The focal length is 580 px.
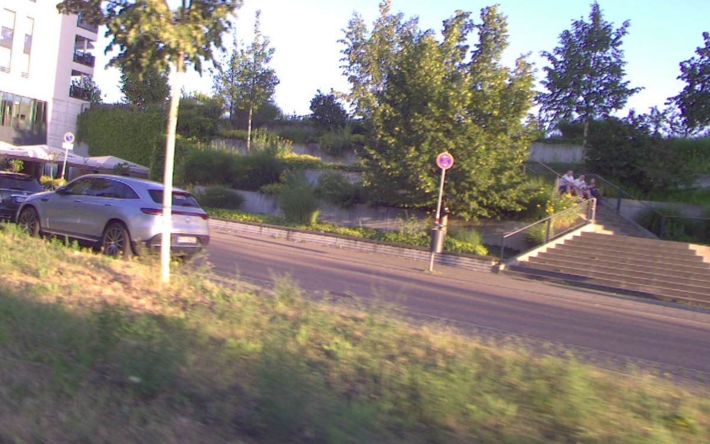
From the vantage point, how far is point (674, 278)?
16.2 meters

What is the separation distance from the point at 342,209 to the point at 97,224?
1299 centimetres

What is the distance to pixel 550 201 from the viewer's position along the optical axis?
66.0 ft

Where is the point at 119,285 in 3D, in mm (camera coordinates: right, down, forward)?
(-3156, 821, 7649)

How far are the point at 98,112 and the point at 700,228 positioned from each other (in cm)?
4301

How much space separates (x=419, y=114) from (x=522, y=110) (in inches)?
122

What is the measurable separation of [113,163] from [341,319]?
121 ft

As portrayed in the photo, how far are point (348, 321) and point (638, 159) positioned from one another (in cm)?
1929

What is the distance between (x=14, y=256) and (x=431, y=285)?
28.5 ft

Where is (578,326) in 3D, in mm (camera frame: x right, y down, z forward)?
(3916, 1780, 10451)

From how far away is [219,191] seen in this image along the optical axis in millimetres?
24477

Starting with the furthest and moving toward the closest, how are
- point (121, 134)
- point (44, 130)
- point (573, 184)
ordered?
1. point (44, 130)
2. point (121, 134)
3. point (573, 184)

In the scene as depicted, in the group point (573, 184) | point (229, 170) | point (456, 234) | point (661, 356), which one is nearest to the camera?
point (661, 356)

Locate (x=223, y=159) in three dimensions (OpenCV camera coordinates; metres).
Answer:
(-6.11, -2.79, 26.81)

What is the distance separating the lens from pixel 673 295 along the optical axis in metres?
15.7

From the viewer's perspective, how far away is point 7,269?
7675mm

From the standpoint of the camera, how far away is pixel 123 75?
26.5 ft

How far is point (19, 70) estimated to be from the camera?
43.5m

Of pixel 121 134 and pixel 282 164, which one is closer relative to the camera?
pixel 282 164

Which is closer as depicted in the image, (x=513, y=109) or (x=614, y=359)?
(x=614, y=359)

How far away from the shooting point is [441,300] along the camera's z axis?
11.7 metres

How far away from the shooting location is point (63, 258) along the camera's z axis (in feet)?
30.7

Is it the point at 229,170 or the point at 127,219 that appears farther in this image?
the point at 229,170
